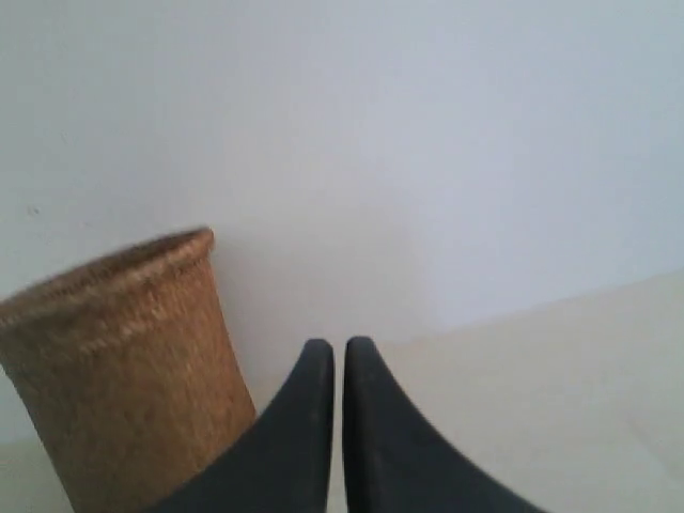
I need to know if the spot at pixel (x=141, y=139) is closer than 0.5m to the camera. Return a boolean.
False
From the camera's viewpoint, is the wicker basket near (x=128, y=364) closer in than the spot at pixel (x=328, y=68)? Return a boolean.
True
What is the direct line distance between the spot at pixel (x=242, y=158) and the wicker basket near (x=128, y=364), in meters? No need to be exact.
Approximately 0.29m.
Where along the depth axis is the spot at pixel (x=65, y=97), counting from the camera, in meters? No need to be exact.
Approximately 0.66m.
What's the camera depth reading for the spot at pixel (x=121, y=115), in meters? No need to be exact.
Approximately 0.66m.
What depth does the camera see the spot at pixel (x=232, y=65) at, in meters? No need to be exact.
Approximately 0.63m.
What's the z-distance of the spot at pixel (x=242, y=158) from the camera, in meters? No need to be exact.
Approximately 0.66m.
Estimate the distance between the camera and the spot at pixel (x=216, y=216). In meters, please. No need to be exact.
Approximately 0.69m.
